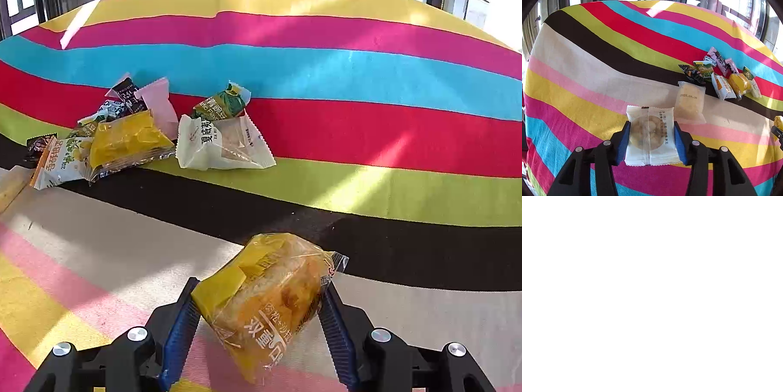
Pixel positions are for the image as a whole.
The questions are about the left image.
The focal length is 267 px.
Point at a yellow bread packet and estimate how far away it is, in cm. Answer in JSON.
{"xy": [267, 298], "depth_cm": 9.1}
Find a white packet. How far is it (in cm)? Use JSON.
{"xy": [220, 142], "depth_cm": 18.5}
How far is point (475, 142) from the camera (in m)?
0.158
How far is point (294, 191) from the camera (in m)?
0.188
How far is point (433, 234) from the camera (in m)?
0.148
